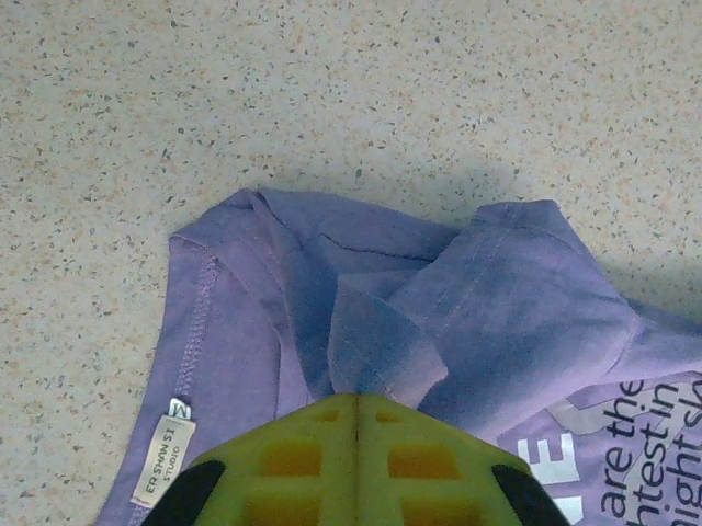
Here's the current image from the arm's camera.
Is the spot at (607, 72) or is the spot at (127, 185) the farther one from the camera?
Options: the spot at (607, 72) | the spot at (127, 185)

the spot at (607, 72)

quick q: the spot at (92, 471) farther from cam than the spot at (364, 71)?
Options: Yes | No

No

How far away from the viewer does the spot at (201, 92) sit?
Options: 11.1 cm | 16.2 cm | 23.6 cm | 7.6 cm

23.6 cm

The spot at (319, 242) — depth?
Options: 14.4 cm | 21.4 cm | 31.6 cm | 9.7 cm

21.4 cm

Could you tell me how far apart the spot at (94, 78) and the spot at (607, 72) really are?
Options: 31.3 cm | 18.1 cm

31.3 cm

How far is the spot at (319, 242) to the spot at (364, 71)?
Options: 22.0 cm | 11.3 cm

11.3 cm

